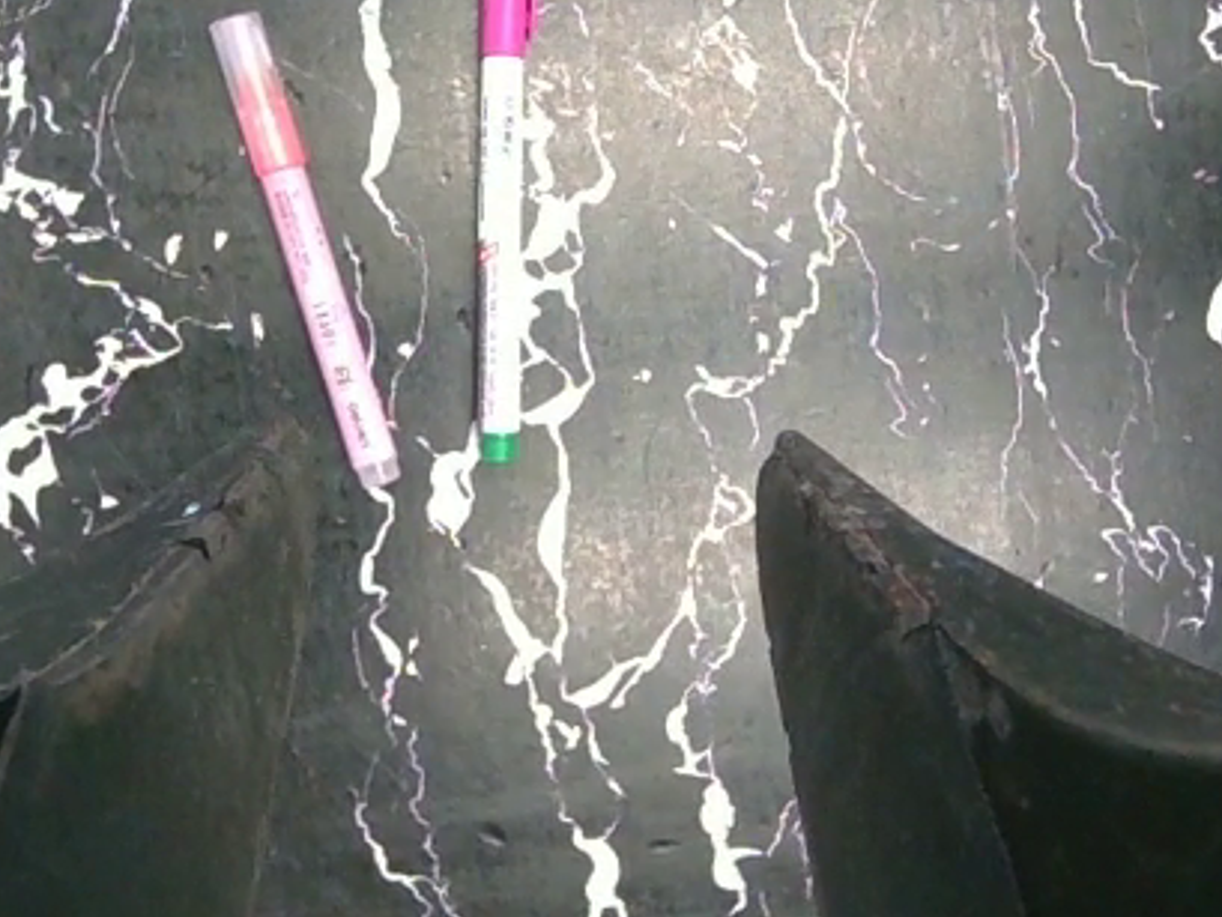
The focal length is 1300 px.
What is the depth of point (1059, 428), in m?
0.344
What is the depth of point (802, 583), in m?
0.123
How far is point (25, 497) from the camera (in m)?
0.319
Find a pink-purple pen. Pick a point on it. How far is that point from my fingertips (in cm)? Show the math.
Where the fingertips would meet: at (529, 450), depth ≈ 14.9 cm
Pink-purple pen: at (270, 135), depth ≈ 31.2 cm
Forward = object depth - fingertip depth = 31.2 - 14.9 = 16.3 cm
Right of the fingertips ≈ -6.5 cm
Down from the fingertips ≈ -5.6 cm
Total distance = √(forward² + right² + down²) = √(16.3² + (-6.5)² + (-5.6)²) = 18.4 cm
